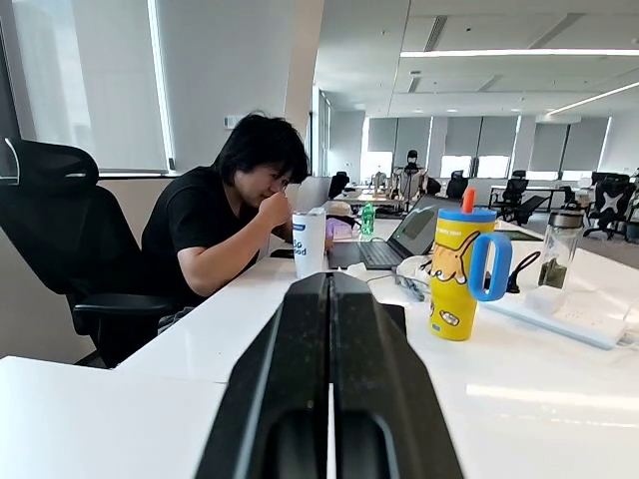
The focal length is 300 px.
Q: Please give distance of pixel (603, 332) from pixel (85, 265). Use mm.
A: Approximately 1331 millimeters.
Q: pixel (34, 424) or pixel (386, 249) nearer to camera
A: Pixel (34, 424) is in front.
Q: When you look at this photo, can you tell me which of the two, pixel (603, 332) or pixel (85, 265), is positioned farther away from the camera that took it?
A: Probably pixel (85, 265).
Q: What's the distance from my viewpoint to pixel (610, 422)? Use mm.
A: It's about 330 millimeters away.
